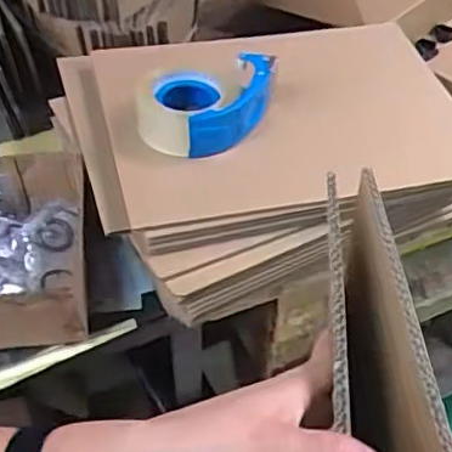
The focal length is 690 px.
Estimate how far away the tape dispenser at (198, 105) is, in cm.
79.8
